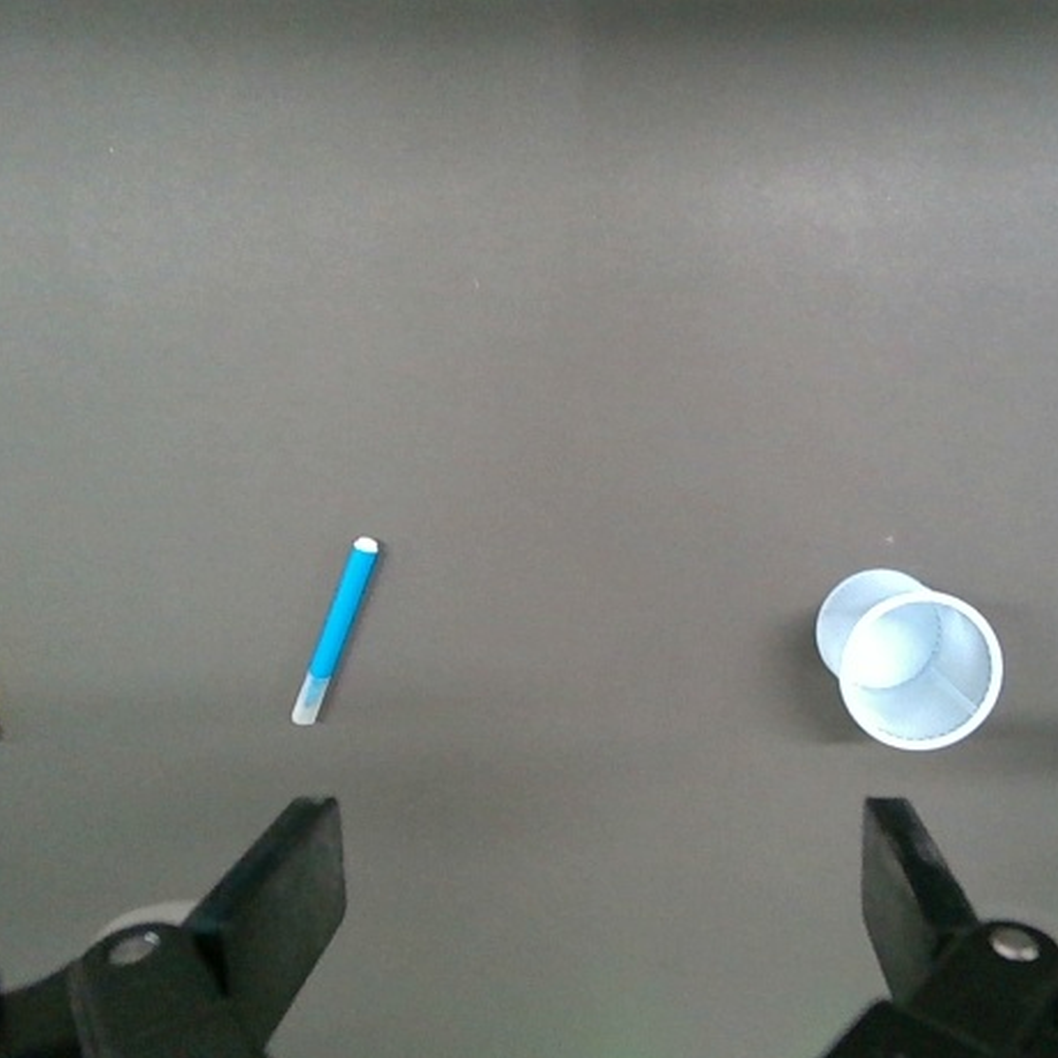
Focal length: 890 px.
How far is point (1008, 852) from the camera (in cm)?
60.3
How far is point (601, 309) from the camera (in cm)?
55.7
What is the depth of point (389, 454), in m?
0.571
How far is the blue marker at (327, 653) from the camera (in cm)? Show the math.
True span ≈ 13.5 cm
Opposite edges: (302, 723), (369, 539)
Span in pixels = √((369 - 302)² + (723 - 539)²) = 196 px
Depth = focal length · true span / span in pixels = 890 · 13.5 / 196 = 61.3 cm
